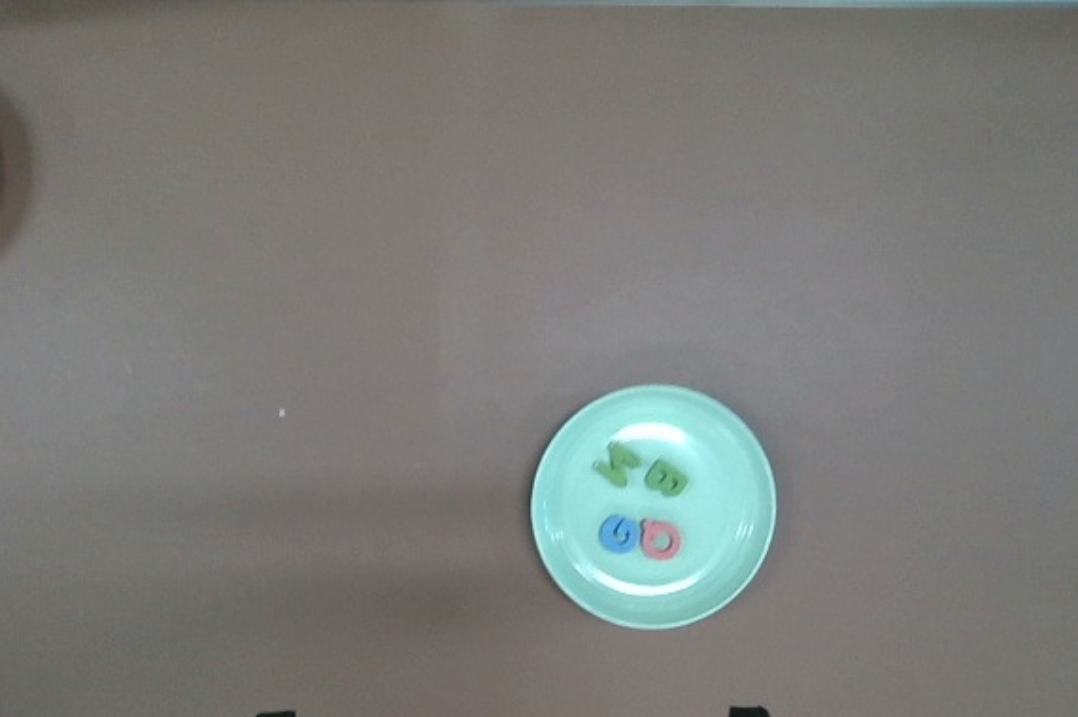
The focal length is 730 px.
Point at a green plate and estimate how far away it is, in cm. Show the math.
Location: (656, 482)
Opposite edges: (531, 506), (774, 506)
Size in the image = 774 − 531 = 243 px
True size ≈ 19.7 cm
Depth = focal length × true size / size in the image = 730 × 19.7 / 243 = 59.2 cm
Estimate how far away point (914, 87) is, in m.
0.592
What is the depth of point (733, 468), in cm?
60.5
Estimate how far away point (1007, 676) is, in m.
0.624
